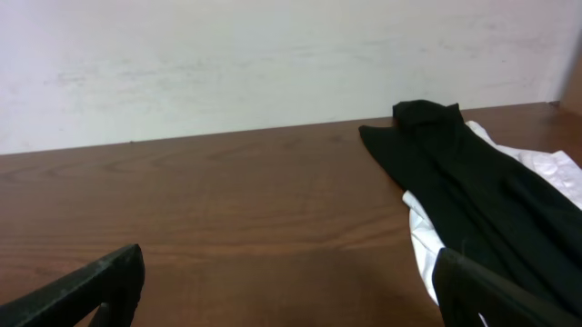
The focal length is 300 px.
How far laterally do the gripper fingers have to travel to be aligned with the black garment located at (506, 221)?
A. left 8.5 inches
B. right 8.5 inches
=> B
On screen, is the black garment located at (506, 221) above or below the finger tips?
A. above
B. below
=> A
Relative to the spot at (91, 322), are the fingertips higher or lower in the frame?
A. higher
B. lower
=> A
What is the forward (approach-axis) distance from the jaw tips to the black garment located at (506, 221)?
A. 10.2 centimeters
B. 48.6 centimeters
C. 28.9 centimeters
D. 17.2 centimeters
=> D
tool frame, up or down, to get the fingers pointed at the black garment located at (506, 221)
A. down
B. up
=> A
